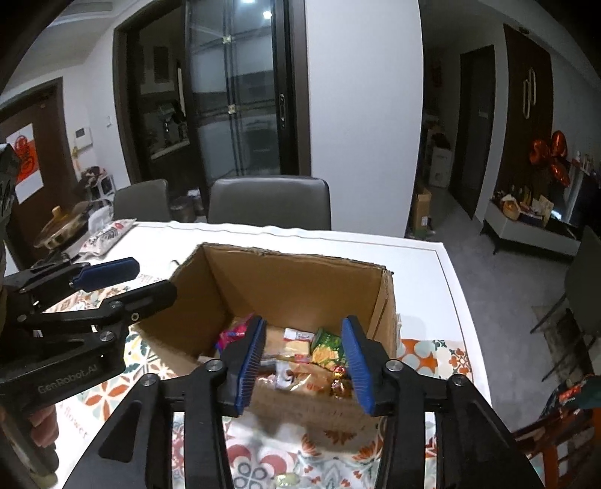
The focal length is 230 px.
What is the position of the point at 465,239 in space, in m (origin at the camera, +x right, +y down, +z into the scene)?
(1.539, -0.184, 1.823)

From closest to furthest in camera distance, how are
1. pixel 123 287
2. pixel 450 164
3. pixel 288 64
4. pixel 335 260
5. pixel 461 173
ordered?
pixel 335 260 → pixel 123 287 → pixel 288 64 → pixel 461 173 → pixel 450 164

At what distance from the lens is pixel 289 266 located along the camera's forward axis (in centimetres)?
26.4

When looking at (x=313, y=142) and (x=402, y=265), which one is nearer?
(x=402, y=265)

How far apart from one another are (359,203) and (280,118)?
697 millimetres

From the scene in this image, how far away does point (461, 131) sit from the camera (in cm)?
222.9

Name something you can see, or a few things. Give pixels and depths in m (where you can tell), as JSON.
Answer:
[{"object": "gold-wrapped candy", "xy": [338, 380], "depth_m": 0.243}, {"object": "colourful packet", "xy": [571, 393]}, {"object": "open cardboard box", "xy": [286, 278], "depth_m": 0.278}]

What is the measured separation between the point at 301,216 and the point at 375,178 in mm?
791

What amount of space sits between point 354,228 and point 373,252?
37.61 inches

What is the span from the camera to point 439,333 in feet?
1.07

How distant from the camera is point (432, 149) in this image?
2.68 meters

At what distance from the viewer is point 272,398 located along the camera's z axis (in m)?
0.16

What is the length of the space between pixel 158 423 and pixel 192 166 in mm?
2749

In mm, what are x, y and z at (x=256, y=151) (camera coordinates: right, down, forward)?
(-307, -693, 1354)

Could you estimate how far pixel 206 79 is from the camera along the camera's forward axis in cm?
106.6

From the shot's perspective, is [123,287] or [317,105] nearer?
[123,287]

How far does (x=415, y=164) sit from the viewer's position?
1.10m

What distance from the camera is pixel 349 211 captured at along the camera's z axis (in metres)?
1.38
